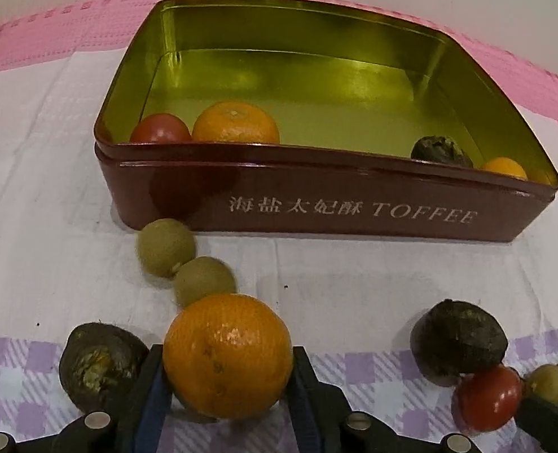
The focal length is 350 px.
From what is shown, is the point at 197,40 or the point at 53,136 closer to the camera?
the point at 53,136

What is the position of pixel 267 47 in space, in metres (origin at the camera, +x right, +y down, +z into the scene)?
(-0.005, -0.145, 0.255)

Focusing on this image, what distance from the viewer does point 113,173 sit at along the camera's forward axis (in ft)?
0.398

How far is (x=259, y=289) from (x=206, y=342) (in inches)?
2.15

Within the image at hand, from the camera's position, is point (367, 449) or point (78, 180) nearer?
point (367, 449)

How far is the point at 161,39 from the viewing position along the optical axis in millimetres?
219

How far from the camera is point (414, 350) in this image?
0.445 ft

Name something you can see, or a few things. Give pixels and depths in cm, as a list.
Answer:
- tomato [161, 129]: 15.0 cm
- small orange [504, 166]: 17.0 cm
- dark red toffee tin [326, 207]: 14.6 cm
- dark wrinkled fruit [442, 149]: 17.8 cm

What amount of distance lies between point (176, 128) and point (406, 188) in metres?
0.105

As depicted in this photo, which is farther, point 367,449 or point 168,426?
point 168,426

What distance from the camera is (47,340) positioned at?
112 millimetres

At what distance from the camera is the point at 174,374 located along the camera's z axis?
0.091 meters

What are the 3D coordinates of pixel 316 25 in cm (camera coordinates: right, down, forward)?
(3.4, -15.8, 24.0)

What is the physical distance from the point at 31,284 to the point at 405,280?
171 millimetres

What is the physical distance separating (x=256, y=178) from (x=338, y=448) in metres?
0.094

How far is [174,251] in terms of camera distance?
0.128 metres

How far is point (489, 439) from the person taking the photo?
115mm

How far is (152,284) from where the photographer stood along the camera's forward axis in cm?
13.5
